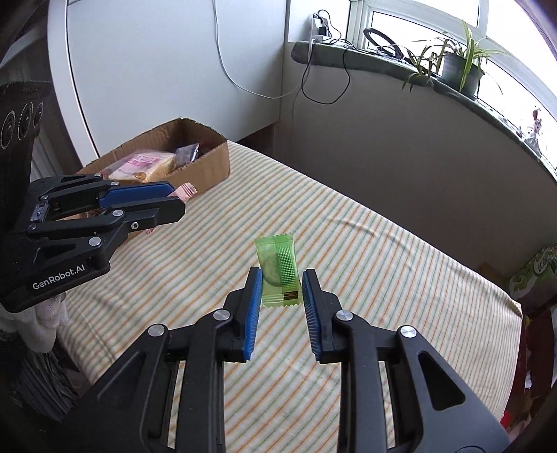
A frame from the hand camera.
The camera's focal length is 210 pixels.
Operator: Find the depth of pixel (x=299, y=183).
Robot: It's about 32.2 cm away.
Operator: Next: pixel (x=388, y=89) or pixel (x=205, y=322), which is closer to the camera?
Robot: It's pixel (x=205, y=322).
Operator: In this picture, how far from the camera is pixel (x=185, y=277)?
Robot: Pixel (x=185, y=277) sits about 21.4 cm away.
Operator: Range to pixel (x=320, y=120)?
Robot: Depth: 64.4 cm.
